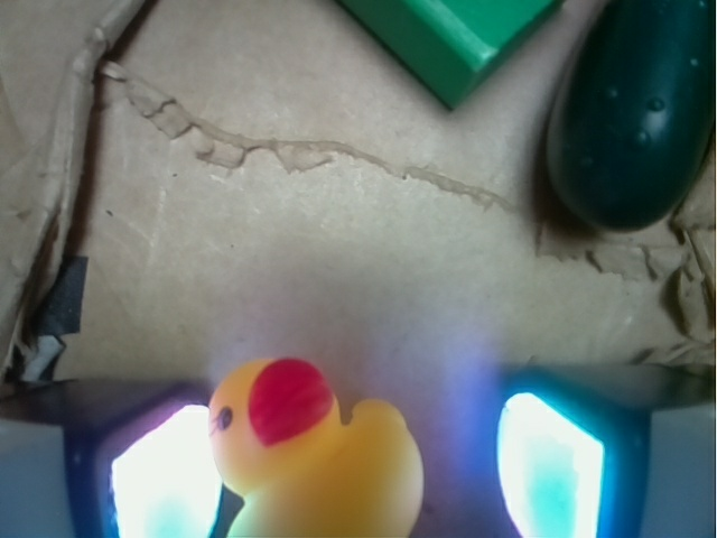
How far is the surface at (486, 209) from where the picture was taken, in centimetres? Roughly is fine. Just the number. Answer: 6
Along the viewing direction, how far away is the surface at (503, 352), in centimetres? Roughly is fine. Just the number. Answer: 6
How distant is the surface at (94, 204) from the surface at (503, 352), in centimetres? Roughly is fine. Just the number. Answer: 8
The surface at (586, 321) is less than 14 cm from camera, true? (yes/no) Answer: yes
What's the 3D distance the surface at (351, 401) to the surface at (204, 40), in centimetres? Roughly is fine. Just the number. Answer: 7
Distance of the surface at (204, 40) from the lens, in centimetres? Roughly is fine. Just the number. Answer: 6
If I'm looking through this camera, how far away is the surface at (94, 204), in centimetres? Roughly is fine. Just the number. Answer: 6
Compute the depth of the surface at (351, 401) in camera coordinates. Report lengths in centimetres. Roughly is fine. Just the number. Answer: 6
